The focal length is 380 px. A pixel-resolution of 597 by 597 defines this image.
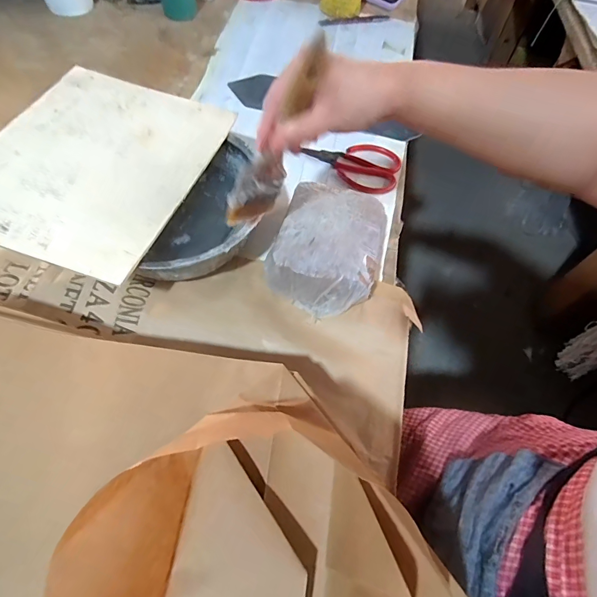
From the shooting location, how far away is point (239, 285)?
0.440 metres

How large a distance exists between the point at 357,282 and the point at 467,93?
191 millimetres

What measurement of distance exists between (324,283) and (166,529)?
260 millimetres

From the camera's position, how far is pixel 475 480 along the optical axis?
355mm

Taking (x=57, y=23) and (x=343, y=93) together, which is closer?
(x=343, y=93)

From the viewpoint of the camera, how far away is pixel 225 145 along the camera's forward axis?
479mm

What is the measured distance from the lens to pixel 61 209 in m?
0.401

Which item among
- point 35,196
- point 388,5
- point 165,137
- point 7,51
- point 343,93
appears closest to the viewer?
point 343,93

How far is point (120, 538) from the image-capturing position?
7.85 inches

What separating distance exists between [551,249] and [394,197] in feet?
3.643

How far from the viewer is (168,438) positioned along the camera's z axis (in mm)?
279

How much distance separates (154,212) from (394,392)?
31.9 cm

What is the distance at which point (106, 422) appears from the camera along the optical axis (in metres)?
0.293

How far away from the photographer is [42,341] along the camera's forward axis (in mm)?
317

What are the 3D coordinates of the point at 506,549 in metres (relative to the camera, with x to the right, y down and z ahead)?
(0.163, 0.196, 0.293)

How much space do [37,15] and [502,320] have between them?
4.633 feet

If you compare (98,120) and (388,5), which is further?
(388,5)

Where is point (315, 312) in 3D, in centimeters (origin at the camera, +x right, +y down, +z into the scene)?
(2.0, 1.6, 44.2)

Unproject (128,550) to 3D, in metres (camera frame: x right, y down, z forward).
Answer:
(-0.091, 0.135, 0.201)

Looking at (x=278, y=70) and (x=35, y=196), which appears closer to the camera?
(x=35, y=196)

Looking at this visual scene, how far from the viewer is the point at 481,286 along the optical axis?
130.6 centimetres

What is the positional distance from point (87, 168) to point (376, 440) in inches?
16.89

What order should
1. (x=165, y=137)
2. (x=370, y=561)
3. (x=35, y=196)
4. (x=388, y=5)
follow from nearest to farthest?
(x=370, y=561)
(x=35, y=196)
(x=165, y=137)
(x=388, y=5)
